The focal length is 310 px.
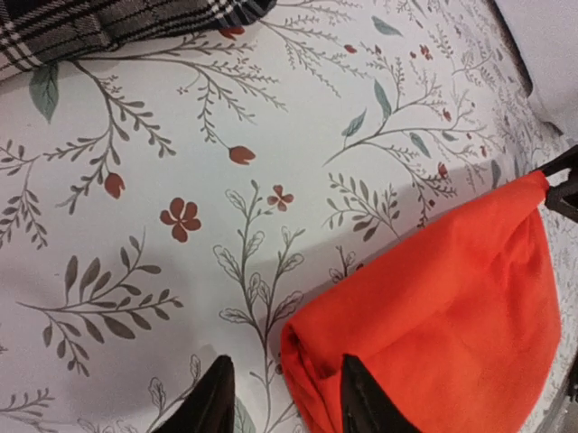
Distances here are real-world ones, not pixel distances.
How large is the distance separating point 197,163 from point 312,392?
10.5 cm

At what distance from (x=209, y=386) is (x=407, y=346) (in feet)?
0.34

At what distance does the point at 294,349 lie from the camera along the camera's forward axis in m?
0.11

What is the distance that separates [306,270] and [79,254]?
0.323 feet

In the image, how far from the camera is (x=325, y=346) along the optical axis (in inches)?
3.95

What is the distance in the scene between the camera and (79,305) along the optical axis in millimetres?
97

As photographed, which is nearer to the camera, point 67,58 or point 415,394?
point 67,58

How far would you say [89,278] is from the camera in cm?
10.0

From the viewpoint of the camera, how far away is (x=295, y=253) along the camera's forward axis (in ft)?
0.46

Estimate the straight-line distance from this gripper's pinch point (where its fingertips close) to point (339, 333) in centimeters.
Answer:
2.3

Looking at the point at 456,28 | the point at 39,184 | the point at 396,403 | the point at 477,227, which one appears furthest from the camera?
the point at 456,28

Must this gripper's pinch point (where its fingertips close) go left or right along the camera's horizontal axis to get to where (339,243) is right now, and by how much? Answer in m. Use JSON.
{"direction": "right", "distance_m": 0.026}

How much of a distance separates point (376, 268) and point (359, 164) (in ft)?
0.21

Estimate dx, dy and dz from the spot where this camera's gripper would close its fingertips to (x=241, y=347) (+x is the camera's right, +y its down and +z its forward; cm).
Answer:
(-1.9, 0.6, 2.8)

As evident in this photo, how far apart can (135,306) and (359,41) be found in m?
0.20

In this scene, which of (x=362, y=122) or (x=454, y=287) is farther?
(x=362, y=122)

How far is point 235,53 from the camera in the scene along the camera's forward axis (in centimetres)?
14.3

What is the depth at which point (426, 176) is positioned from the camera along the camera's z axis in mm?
188

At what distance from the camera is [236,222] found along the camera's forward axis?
0.425 feet

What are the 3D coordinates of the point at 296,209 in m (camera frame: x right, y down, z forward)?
(0.005, -0.001, 0.143)

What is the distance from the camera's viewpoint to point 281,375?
126 mm

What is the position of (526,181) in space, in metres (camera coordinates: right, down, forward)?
(0.196, -0.025, 0.198)

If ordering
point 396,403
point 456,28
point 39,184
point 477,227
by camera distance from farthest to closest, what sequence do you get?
1. point 456,28
2. point 477,227
3. point 396,403
4. point 39,184

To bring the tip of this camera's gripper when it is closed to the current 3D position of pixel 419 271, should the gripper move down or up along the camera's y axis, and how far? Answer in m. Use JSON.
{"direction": "up", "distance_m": 0.026}

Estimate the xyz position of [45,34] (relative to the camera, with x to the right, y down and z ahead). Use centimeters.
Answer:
(-9.2, -6.8, 7.9)

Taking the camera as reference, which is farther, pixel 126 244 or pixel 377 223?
pixel 377 223

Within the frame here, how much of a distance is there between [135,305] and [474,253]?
17.4cm
